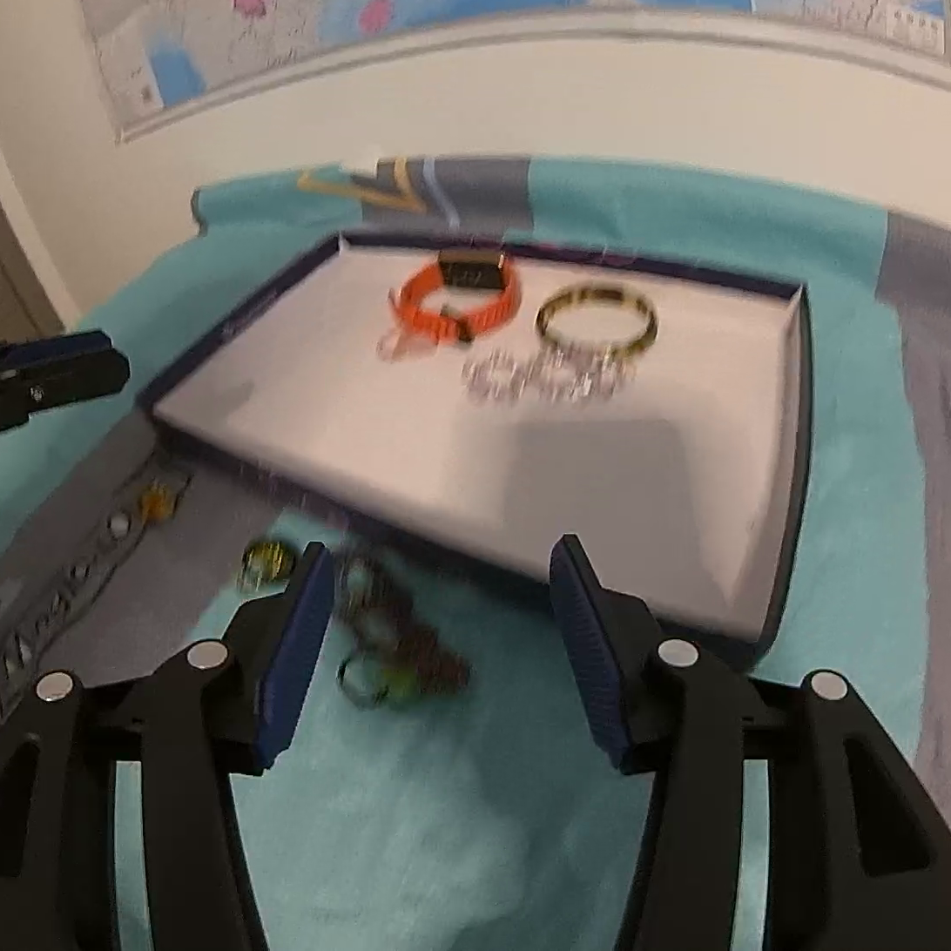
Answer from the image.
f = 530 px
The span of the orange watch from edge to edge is 7.3 centimetres.
